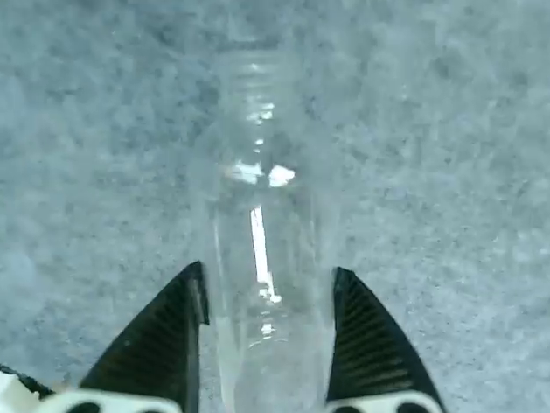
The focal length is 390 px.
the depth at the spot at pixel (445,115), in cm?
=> Estimated at 11.6cm.
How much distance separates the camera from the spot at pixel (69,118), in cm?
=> I'd estimate 13.3cm.
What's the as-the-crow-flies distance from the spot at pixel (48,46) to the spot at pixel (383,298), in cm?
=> About 14.2cm, straight-line.
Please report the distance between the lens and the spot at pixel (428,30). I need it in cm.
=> 10.7cm or so.
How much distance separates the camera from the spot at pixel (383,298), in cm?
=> I'd say 15.1cm.
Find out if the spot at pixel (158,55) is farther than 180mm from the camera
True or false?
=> false
